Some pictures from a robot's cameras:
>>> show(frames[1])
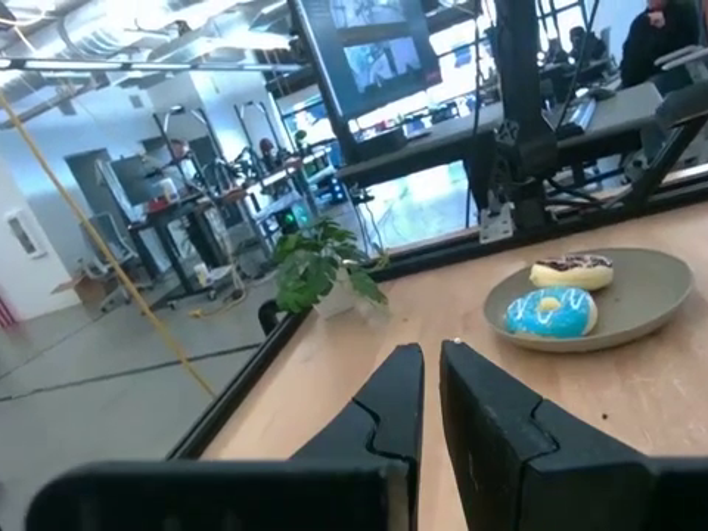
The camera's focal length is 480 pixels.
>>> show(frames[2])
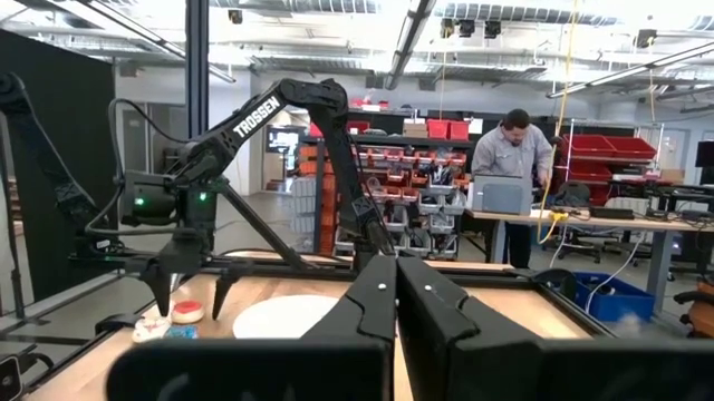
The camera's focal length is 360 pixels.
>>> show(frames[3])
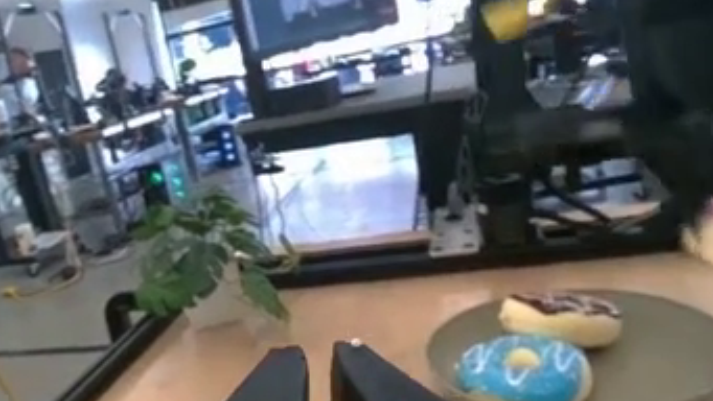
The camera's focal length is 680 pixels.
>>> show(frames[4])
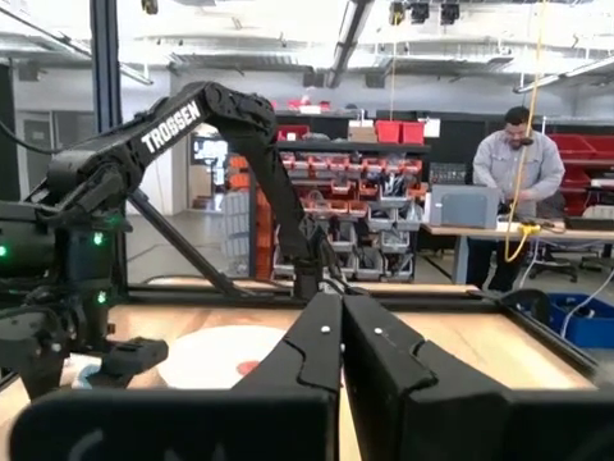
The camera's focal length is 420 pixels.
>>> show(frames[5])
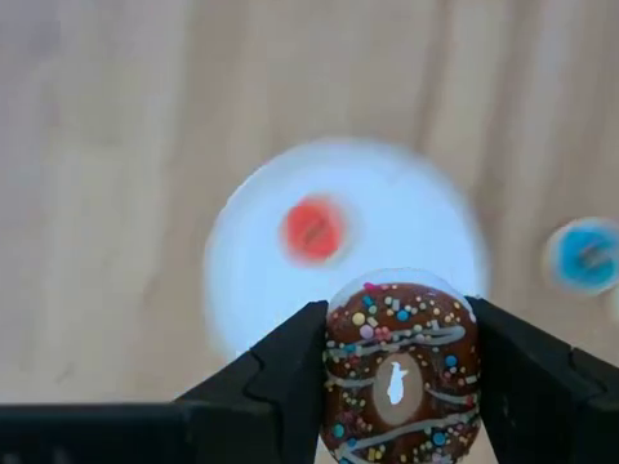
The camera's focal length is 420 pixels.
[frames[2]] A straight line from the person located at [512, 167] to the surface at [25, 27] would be 5.61 m long.
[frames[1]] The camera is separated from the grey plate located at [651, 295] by 0.43 m.
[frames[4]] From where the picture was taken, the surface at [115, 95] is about 0.73 m away.
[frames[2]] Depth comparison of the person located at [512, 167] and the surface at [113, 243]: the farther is the person located at [512, 167].
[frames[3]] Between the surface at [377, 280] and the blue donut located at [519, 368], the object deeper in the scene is the surface at [377, 280].
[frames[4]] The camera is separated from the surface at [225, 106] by 0.54 m.
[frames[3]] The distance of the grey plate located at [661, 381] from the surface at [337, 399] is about 0.42 m.
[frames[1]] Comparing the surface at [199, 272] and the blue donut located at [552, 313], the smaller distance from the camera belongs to the blue donut located at [552, 313].
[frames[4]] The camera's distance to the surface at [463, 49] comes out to 4.62 m.
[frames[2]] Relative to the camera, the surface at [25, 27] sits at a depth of 4.22 m.
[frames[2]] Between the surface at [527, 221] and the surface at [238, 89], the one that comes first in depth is the surface at [527, 221].
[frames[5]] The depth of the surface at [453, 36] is 0.29 m.
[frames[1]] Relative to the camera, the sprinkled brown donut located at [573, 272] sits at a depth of 0.48 m.
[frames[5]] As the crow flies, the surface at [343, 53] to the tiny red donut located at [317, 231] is 0.13 m.
